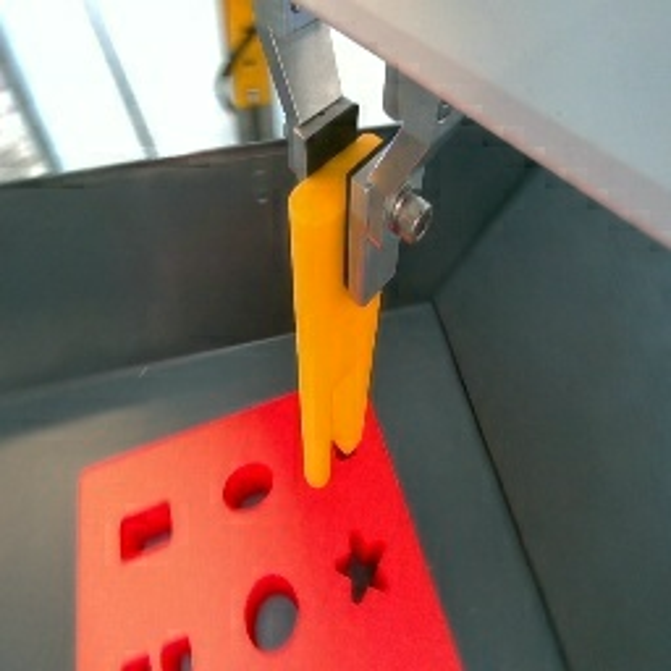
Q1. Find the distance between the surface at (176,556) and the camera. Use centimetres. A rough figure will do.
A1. About 28 centimetres.

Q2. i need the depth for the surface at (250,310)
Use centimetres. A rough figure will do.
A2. About 41 centimetres.

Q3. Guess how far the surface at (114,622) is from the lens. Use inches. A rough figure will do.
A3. About 10 inches.

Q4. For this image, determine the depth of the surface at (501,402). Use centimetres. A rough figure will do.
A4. About 38 centimetres.

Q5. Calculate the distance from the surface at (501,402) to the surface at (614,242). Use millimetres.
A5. About 134 millimetres.

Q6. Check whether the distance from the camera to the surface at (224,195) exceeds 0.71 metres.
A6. No.

